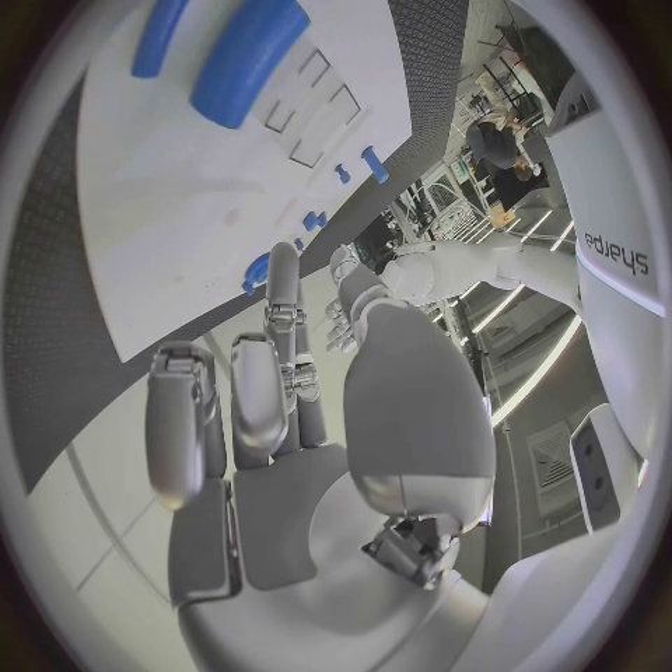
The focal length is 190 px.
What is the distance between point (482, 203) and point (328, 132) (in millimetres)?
3430

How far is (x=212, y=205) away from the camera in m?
0.135

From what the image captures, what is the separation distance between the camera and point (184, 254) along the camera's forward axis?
152 millimetres

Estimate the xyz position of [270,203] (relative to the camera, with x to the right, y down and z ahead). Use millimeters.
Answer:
(-69, -124, 198)

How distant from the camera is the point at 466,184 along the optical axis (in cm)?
217.0

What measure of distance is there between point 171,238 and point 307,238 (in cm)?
29.8

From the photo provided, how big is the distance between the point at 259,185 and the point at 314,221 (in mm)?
131

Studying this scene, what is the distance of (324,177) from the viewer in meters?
0.218

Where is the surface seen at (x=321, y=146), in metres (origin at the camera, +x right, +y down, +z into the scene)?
(-0.008, -0.158, 0.161)

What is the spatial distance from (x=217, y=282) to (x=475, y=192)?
3.546 m

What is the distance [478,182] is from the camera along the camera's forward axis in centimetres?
198.3

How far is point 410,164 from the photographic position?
1.218ft

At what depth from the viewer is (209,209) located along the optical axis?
136 mm

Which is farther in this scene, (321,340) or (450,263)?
(321,340)

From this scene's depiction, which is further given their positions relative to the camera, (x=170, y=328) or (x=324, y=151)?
(x=170, y=328)

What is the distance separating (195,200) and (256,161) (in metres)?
0.059

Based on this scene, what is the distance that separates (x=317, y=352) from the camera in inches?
45.52

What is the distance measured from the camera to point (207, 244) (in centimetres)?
17.2

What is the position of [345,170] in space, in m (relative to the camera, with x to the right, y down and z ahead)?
(0.022, -0.188, 0.232)

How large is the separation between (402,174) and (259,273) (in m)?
0.406

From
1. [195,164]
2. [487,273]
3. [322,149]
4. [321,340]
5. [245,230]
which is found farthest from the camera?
[321,340]

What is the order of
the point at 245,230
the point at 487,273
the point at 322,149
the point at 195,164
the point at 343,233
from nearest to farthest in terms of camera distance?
the point at 195,164, the point at 322,149, the point at 245,230, the point at 487,273, the point at 343,233

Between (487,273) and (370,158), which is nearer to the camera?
(370,158)
